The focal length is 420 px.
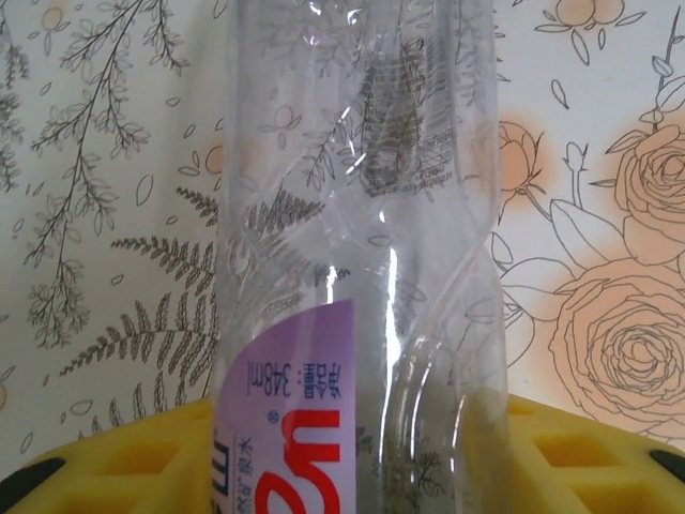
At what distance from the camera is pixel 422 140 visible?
11.4cm

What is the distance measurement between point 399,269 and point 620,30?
84 millimetres

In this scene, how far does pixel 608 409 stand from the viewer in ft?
0.312

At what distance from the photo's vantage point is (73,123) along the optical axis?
14.4cm

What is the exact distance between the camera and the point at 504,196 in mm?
107

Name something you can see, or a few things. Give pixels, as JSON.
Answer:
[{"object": "clear crushed plastic bottle", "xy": [364, 245]}]

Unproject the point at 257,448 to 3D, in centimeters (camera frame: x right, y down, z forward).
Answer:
(-1.3, 2.8, 6.1)

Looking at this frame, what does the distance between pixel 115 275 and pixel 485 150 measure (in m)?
0.117

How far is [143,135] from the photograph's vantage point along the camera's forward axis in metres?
0.136

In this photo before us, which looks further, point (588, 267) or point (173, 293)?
point (173, 293)

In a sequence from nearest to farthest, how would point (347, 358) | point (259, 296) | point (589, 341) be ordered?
point (347, 358)
point (589, 341)
point (259, 296)

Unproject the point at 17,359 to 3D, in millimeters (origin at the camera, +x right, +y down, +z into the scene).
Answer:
(-107, 33, 135)

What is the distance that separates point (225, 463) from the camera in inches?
2.48

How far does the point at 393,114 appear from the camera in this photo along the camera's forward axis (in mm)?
117

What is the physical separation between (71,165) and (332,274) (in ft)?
0.333

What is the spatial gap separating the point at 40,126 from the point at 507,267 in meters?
0.163

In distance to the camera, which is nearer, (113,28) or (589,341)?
(589,341)

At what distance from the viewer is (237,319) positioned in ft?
0.391
